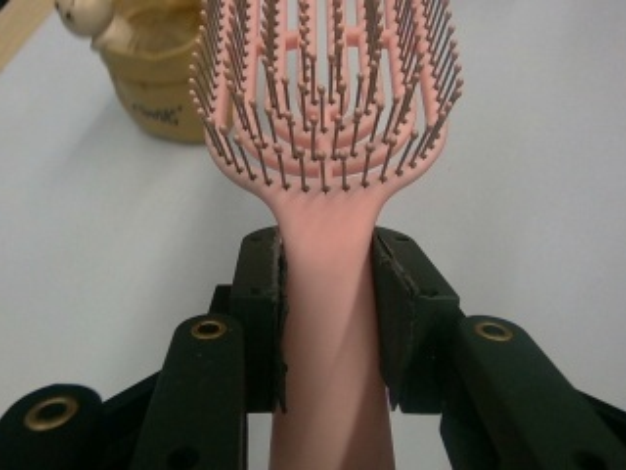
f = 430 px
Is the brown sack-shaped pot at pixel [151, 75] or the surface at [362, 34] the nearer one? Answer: surface at [362, 34]
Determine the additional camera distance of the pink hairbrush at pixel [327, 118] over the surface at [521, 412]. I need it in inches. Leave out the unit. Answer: 1.6
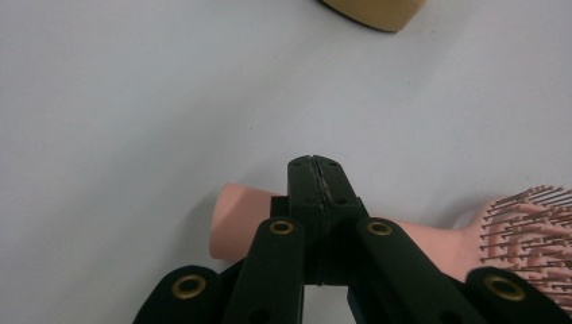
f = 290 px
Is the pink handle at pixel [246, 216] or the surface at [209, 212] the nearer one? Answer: pink handle at pixel [246, 216]
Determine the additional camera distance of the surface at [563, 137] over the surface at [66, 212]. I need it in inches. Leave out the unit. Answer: 1.4
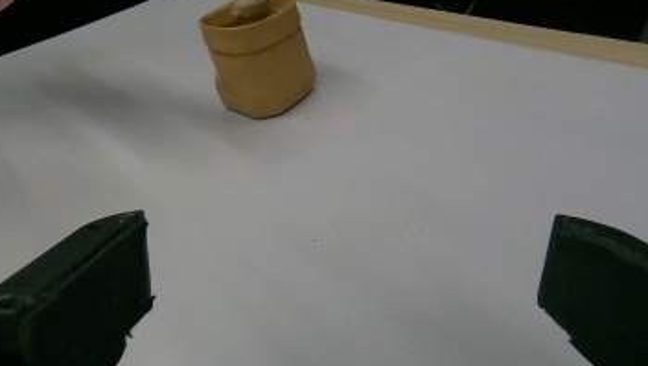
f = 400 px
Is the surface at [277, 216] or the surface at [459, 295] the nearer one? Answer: surface at [459, 295]
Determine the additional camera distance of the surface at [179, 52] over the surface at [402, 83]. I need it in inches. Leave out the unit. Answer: 4.2
